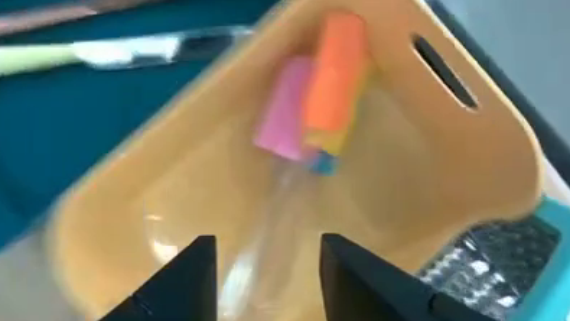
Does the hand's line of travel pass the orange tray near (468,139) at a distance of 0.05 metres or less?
No
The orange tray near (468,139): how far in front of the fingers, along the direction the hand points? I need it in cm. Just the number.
14.3
